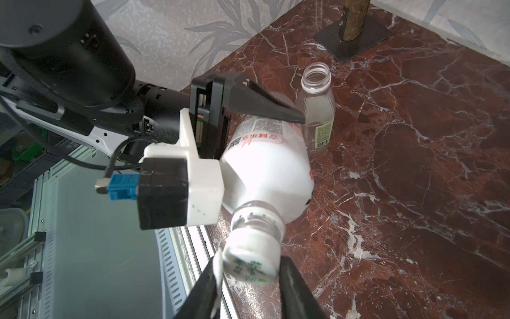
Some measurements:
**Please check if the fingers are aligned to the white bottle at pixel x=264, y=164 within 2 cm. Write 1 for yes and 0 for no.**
0

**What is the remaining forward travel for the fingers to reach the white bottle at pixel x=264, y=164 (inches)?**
~1.6 in

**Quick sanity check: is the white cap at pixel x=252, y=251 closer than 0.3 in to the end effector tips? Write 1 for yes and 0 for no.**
0

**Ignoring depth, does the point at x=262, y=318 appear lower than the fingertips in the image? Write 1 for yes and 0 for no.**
1

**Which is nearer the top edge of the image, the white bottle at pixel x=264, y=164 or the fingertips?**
the white bottle at pixel x=264, y=164

